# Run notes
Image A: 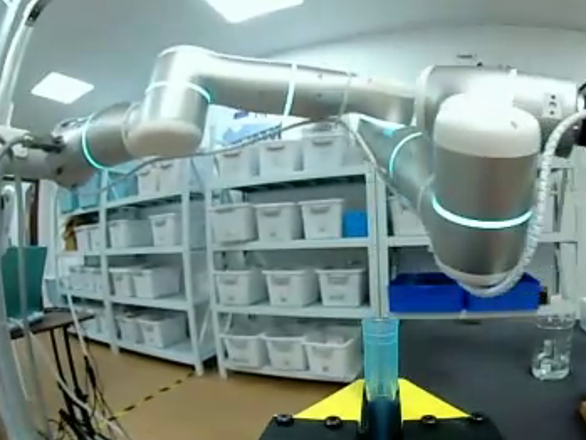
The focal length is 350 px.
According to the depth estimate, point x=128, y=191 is 3.26 m from the camera.
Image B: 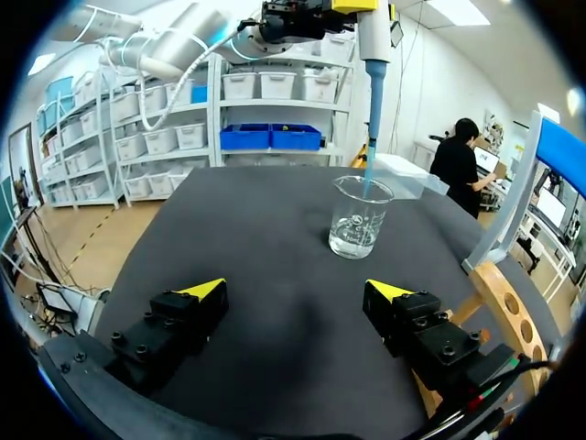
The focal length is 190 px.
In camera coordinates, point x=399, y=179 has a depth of 0.35 m.
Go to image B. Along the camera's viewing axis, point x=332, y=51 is 1.18 m out.
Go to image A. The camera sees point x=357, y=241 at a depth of 2.01 m.
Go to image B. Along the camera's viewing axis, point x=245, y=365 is 0.11 m out.
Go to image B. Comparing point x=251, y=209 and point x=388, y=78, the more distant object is point x=388, y=78.
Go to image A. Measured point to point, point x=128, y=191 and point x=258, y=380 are 2.18 m apart.
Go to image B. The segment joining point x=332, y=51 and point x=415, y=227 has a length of 1.65 m.
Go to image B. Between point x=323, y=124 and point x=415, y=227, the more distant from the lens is point x=323, y=124.
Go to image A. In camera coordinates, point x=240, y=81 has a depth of 0.59 m.
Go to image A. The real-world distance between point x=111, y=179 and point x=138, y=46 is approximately 1.28 m.
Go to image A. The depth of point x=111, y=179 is 3.22 m.
